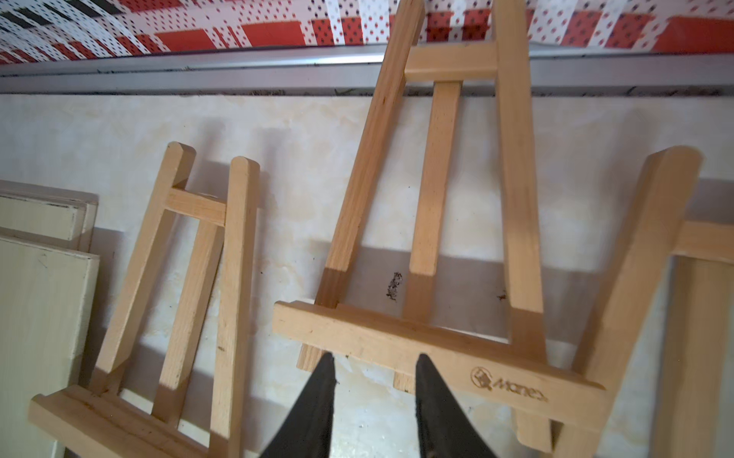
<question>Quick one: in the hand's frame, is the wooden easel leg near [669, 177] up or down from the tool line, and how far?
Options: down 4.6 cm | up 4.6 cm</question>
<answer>up 4.6 cm</answer>
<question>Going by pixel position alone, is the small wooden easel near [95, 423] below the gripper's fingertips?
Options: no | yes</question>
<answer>yes</answer>
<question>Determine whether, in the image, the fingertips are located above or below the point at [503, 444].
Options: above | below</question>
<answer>above</answer>
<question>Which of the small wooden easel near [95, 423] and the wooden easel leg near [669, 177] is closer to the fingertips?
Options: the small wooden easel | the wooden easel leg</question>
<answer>the wooden easel leg</answer>
